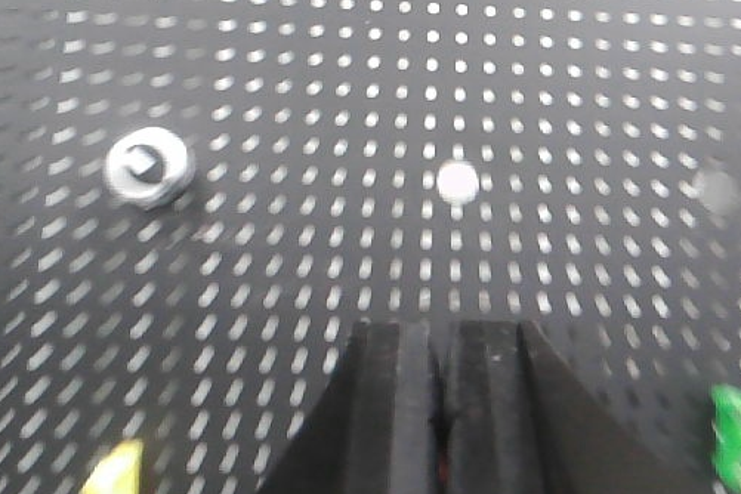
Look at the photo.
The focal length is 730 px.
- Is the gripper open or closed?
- Closed, or nearly so
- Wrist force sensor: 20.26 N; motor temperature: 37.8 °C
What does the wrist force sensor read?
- The wrist force sensor reads 20.26 N.
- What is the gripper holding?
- The gripper doesn't appear to be holding anything.
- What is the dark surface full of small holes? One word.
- Pegboard
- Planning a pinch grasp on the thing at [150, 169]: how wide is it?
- 4.3 cm.
